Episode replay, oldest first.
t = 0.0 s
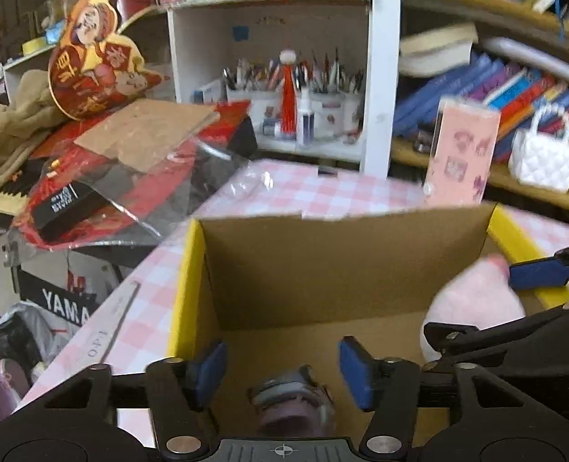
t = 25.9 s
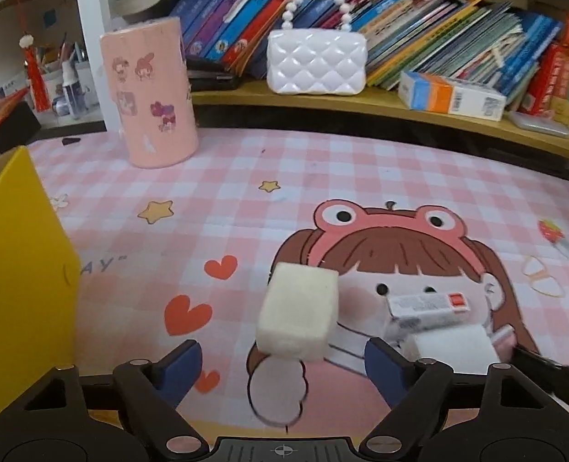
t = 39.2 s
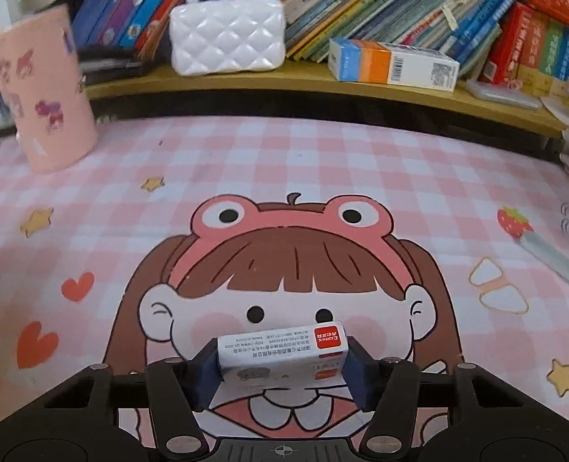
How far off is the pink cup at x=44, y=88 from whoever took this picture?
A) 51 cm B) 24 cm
B
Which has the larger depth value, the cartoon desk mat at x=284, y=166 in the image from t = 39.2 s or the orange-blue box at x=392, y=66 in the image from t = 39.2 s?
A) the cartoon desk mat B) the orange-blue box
B
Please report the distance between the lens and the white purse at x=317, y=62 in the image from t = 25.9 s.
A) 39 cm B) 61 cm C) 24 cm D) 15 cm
A
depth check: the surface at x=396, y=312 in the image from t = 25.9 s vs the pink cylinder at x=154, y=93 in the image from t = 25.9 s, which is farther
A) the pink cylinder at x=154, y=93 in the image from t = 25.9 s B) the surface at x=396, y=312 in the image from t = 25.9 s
A
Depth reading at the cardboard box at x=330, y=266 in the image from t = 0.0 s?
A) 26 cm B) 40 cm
A
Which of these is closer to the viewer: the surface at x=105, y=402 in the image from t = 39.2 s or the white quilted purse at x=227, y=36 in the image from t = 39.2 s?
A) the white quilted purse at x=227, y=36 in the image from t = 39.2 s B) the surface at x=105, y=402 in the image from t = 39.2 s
B
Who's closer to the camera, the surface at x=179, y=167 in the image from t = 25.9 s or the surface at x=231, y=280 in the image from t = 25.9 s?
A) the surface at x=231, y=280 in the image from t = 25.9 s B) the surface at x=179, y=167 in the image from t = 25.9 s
A
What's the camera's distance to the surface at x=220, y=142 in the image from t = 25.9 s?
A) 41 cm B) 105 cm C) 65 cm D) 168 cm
A
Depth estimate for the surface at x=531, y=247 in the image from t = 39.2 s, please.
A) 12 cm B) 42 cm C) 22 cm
C
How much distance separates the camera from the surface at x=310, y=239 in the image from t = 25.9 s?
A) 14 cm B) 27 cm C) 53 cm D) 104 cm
B
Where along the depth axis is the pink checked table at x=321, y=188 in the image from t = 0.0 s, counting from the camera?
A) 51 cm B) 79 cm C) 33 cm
A
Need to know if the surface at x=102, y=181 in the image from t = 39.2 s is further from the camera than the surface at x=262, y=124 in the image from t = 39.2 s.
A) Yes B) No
B
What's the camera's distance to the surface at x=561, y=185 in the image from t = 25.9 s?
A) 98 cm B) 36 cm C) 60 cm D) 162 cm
B
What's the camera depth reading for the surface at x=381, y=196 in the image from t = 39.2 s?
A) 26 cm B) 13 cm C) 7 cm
A
